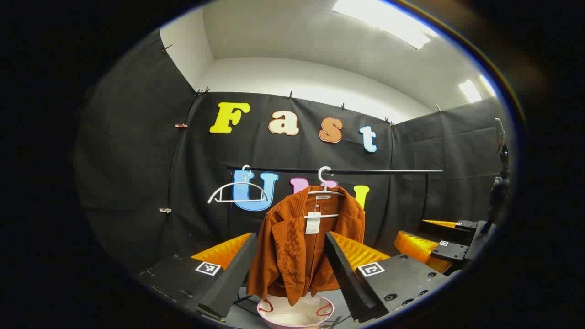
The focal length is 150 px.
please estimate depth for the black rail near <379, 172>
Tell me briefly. The black rail near <379, 172> lies at roughly 38.3 cm from the camera.
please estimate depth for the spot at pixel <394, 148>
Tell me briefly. The spot at pixel <394, 148> lies at roughly 103.1 cm from the camera.
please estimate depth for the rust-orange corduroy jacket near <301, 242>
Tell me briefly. The rust-orange corduroy jacket near <301, 242> lies at roughly 40.2 cm from the camera.
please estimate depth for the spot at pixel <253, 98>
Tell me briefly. The spot at pixel <253, 98> lies at roughly 104.0 cm from the camera.
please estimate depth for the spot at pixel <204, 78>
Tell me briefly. The spot at pixel <204, 78> lies at roughly 136.4 cm from the camera.
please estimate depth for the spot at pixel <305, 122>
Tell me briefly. The spot at pixel <305, 122> lies at roughly 106.1 cm from the camera.
